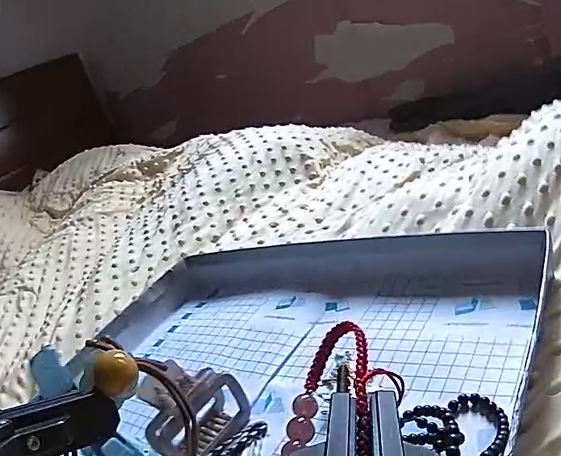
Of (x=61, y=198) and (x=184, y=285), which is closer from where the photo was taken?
(x=184, y=285)

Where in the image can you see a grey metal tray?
(529,318)

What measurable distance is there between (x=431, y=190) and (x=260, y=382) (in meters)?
0.23

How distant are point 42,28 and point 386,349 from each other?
173.4cm

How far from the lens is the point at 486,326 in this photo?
10.51 inches

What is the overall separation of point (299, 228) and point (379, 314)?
0.679ft

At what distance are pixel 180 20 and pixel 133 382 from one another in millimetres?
1485

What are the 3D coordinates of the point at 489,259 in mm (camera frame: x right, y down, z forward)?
(134, 19, 300)

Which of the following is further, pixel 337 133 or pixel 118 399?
pixel 337 133

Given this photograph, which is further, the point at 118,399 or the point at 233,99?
the point at 233,99

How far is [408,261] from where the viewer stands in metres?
0.34

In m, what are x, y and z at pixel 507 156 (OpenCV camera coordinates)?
(0.185, -0.063, 0.379)

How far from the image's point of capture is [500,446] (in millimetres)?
166

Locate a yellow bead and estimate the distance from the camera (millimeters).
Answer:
[119, 371], 171 millimeters

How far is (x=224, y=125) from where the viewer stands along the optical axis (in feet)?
5.07

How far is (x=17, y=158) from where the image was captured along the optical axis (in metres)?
1.41

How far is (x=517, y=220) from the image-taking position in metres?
0.33

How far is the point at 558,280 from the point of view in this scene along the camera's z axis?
10.43 inches

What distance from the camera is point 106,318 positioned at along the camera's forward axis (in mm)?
470
